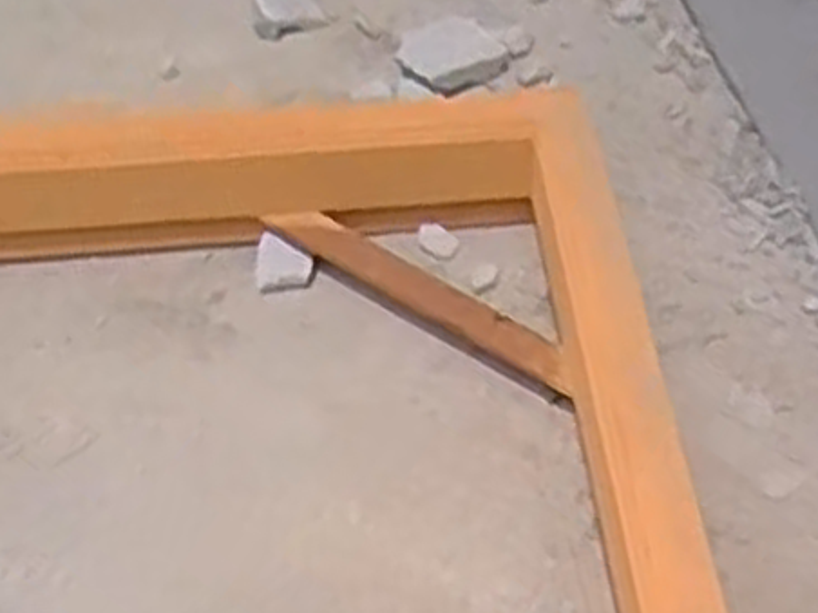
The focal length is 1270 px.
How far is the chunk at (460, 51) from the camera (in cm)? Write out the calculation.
Opposite edges: (394, 56), (510, 56)
Physical size ≈ 11.5 cm
Apparent size = 510 − 394 = 116 px
Depth = focal length × physical size ÷ apparent size = 1270 × 11.5 ÷ 116 = 125.9 cm
